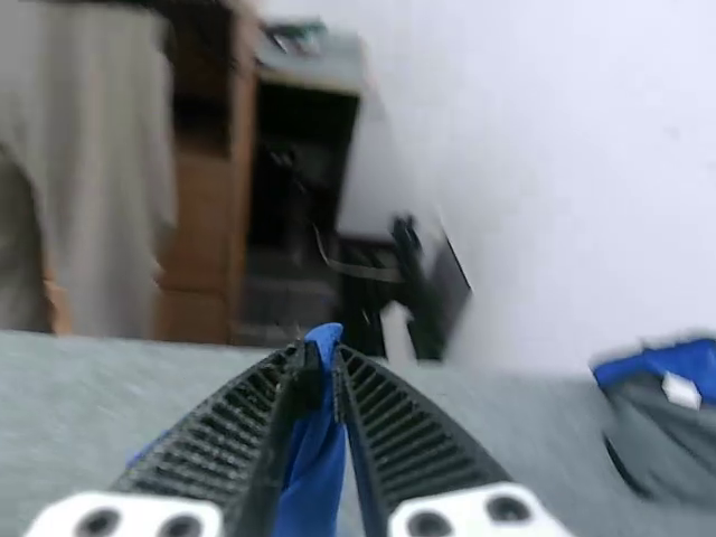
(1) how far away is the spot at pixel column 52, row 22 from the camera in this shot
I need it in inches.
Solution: 24.0 inches
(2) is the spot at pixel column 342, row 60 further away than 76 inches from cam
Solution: no
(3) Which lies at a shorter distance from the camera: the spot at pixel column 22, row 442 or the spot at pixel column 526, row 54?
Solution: the spot at pixel column 22, row 442
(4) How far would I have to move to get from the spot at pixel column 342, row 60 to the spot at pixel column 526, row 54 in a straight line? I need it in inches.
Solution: 20.5 inches
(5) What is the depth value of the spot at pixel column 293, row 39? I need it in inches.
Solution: 49.0 inches
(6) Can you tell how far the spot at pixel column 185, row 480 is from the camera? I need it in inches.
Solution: 3.3 inches
